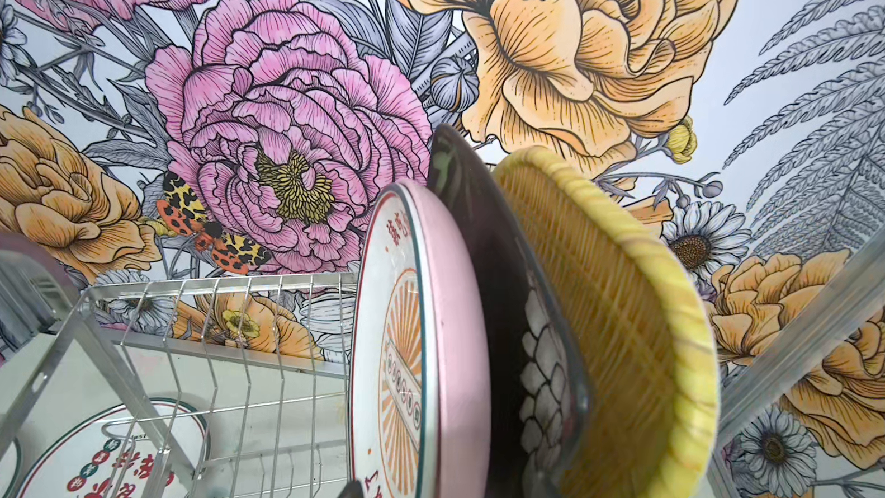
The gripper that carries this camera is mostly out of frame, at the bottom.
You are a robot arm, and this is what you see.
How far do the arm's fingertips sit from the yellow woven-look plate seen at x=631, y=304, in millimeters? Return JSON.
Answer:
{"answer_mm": 84}
